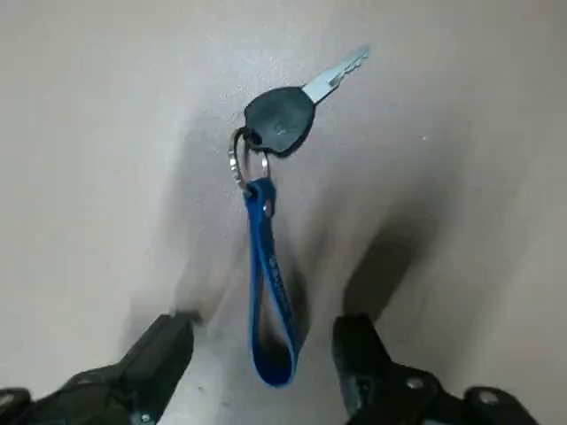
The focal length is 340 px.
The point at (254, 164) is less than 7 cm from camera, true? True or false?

false

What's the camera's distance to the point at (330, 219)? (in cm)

16.1 cm

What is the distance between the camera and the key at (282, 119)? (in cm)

14.8 cm

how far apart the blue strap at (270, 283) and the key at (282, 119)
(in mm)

71 mm

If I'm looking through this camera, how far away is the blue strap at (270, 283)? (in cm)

14.9 cm

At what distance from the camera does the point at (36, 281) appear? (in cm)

16.6 cm

